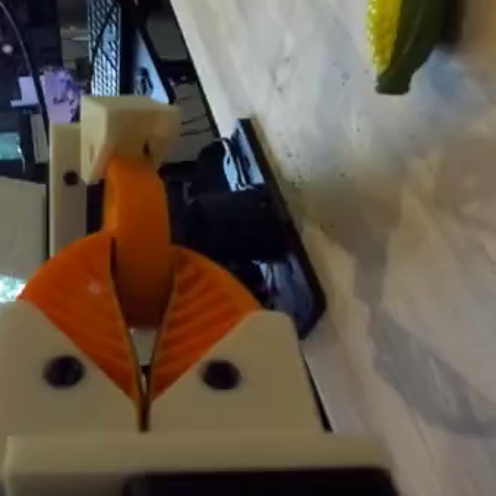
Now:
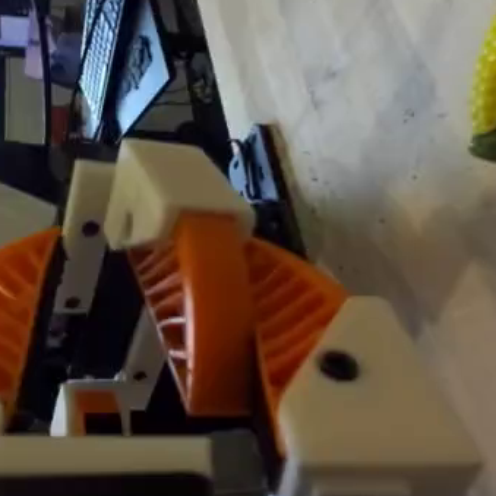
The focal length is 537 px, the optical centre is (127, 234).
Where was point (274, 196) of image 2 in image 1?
[260, 179]
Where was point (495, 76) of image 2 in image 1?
[377, 25]
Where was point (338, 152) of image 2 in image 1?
[302, 126]
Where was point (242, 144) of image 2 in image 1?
[229, 140]
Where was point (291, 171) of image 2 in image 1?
[271, 154]
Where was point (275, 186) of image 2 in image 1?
[260, 170]
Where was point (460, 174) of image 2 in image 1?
[387, 117]
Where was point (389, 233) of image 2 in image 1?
[350, 184]
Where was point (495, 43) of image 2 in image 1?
out of view
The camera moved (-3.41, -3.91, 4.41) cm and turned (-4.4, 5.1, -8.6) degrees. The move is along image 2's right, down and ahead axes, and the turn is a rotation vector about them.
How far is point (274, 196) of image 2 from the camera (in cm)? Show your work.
Same point in image 1: (260, 179)
Lens distortion: small
With the camera's turn undone = (260, 179) rotated by (4.4, -5.1, 8.6) degrees = (221, 155)
Disparity in x = 221 - 274 = -53 px
Pixels from centre = 221 - 127 = 94 px
Depth = (focal length * move right - pixels from centre * move ahead) / disparity = (537 * (-3.41) - 94 * 4.41) / (-53) = (-1831.17 - 414.54) / (-53) = -2245.71 / (-53) = 42.4 cm
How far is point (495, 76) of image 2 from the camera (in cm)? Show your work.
Same point in image 1: (377, 25)
Lens distortion: small
With the camera's turn undone = (377, 25) rotated by (4.4, -5.1, 8.6) degrees = (358, 22)
Disparity in x = 358 - 495 = -137 px
Pixels from centre = 358 - 127 = 231 px
Depth = (focal length * move right - pixels from centre * move ahead) / disparity = (537 * (-3.41) - 231 * 4.41) / (-137) = (-1831.17 - 1018.71) / (-137) = -2849.88 / (-137) = 20.8 cm
